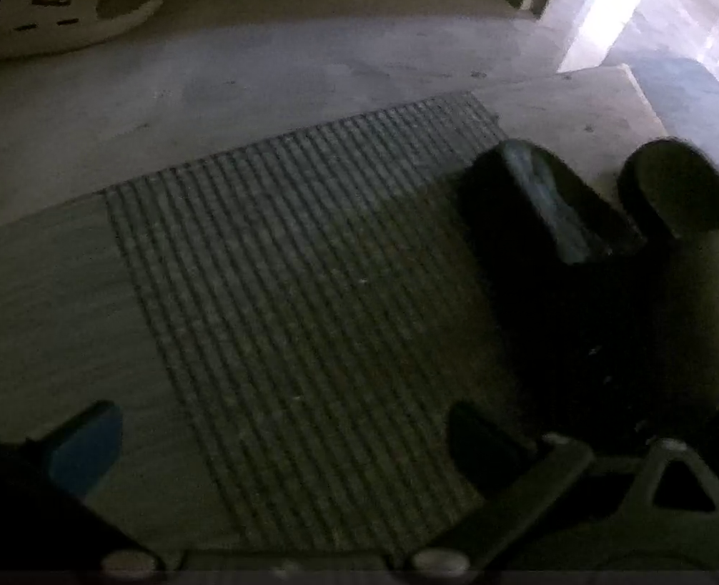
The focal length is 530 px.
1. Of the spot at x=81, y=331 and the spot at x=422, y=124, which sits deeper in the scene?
The spot at x=422, y=124.
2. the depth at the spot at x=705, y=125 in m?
Approx. 0.521 m.
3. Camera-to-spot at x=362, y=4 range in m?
Approx. 0.472 m.
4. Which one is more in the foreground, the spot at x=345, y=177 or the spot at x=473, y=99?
The spot at x=345, y=177.
